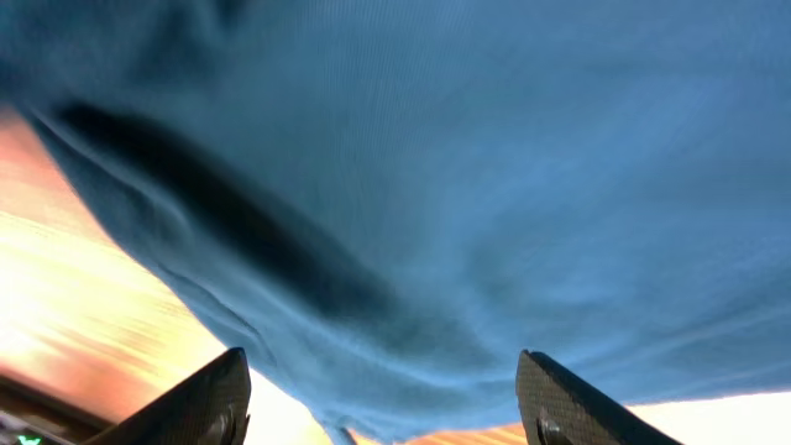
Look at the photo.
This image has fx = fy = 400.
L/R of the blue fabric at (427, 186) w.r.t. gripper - right
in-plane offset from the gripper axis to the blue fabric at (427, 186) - right by 1.2 cm and up by 2.5 cm
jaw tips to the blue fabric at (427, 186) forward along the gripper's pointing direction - 5.9 cm
